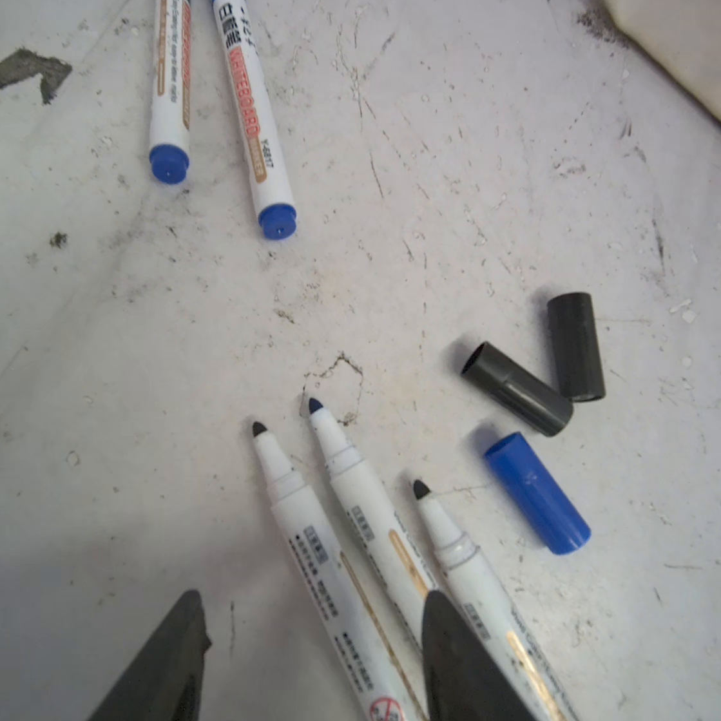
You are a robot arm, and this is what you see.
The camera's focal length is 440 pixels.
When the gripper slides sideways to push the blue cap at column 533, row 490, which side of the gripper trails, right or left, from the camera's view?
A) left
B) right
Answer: A
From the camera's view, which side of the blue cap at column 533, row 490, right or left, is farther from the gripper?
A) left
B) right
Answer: B
